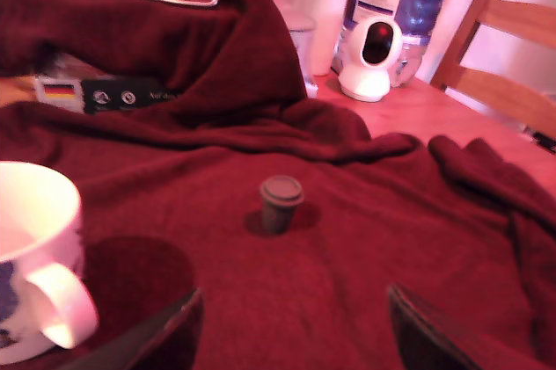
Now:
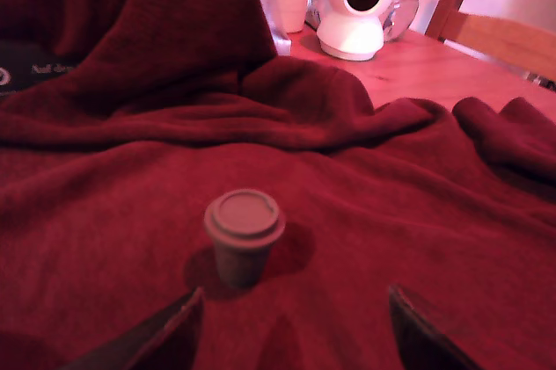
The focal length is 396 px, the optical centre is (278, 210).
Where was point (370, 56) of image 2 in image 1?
[378, 99]
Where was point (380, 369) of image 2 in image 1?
[350, 278]
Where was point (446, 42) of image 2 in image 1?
[447, 90]
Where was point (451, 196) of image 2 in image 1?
[414, 198]
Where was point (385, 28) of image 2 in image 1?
[393, 77]
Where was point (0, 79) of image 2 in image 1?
[130, 100]
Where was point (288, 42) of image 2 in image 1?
[315, 88]
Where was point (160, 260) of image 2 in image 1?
[229, 214]
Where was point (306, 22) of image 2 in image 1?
[331, 67]
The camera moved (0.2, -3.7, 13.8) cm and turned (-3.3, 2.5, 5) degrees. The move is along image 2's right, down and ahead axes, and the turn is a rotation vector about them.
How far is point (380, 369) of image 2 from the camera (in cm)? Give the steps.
Same point in image 1: (350, 278)
Lens distortion: small
With the camera's turn undone = (350, 278) rotated by (3.3, -2.5, -5) degrees = (336, 249)
Disparity in y = 249 - 369 = -120 px
Pixels from centre = 249 - 210 = 39 px
Depth = (focal length · move down - pixels from centre · move ahead) / disparity = (396 · (-3.7) - 39 · 13.8) / (-120) = (-1465.2 - 538.2) / (-120) = -2003.4 / (-120) = 16.7 cm
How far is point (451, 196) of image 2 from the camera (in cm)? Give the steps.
Same point in image 1: (414, 198)
Lens distortion: small
With the camera's turn undone = (414, 198) rotated by (3.3, -2.5, -5) degrees = (393, 164)
Disparity in x = 393 - 451 = -58 px
Pixels from centre = 393 - 278 = 115 px
Depth = (focal length · move right - pixels from centre · move ahead) / disparity = (396 · 0.2 - 115 · 13.8) / (-58) = (79.2 - 1587) / (-58) = -1507.8 / (-58) = 26.0 cm
